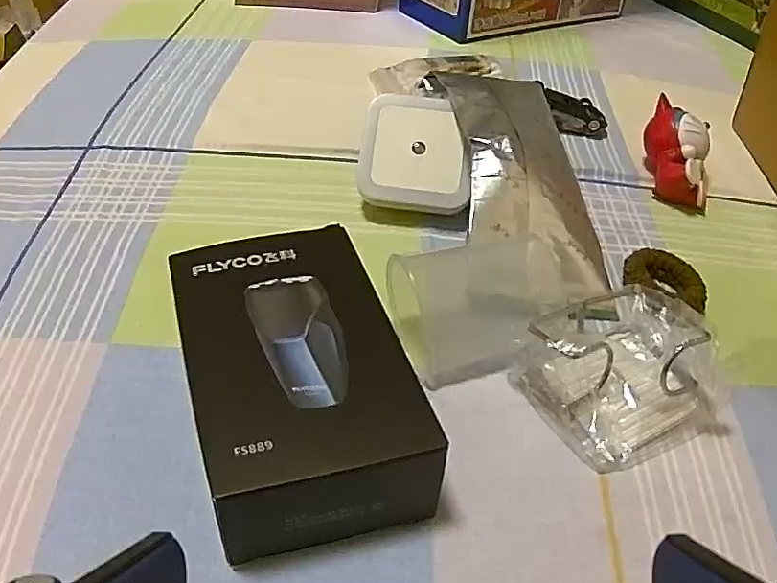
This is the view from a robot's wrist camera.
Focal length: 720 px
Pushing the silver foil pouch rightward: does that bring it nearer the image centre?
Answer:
no
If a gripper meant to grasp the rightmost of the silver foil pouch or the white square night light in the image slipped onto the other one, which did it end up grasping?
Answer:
the white square night light
